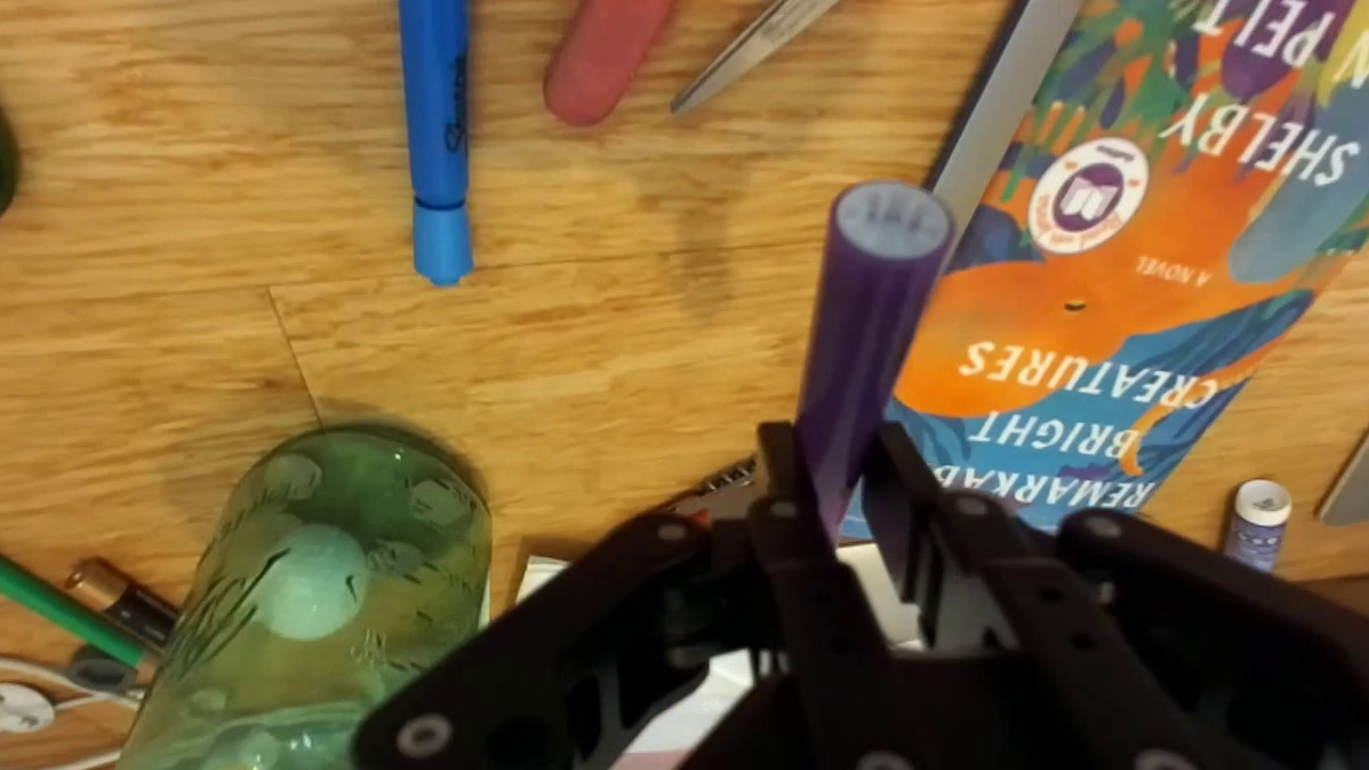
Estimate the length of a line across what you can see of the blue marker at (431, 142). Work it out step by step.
Physical size ~ 1.6 cm
Edges: (409, 143), (468, 142)
Size in pixels = sqrt((468 - 409)**2 + (143 - 142)**2) = 59 px
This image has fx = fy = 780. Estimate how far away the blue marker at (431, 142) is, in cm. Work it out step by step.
Distance = focal length * physical size / size in pixels = 780 * 1.6 / 59 = 21.2 cm
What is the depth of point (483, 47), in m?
0.22
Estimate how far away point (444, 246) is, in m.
0.24
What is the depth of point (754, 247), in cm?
27.2
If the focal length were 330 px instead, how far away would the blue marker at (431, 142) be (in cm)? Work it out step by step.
Distance = focal length * physical size / size in pixels = 330 * 1.6 / 59 = 8.9 cm
